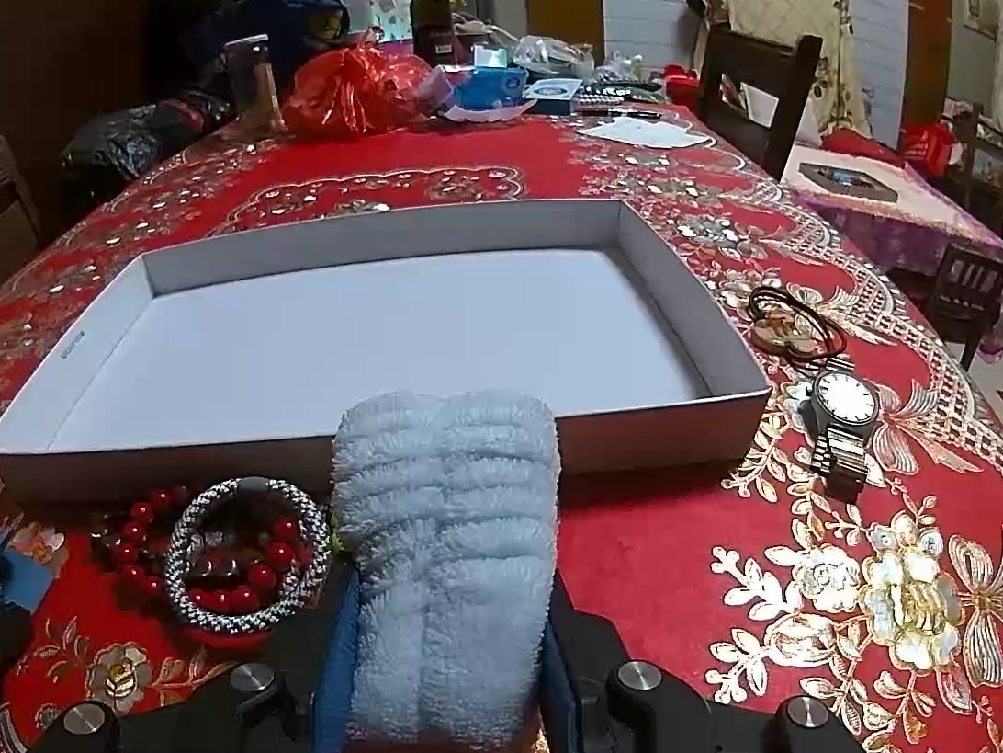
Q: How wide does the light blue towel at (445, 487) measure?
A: 3.7 cm
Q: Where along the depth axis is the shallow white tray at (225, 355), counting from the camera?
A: 29.7 cm
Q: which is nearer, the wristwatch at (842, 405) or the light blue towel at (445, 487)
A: the light blue towel
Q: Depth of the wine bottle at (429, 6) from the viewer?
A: 81.5 cm
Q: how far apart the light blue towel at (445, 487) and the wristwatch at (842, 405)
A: 20.2 cm
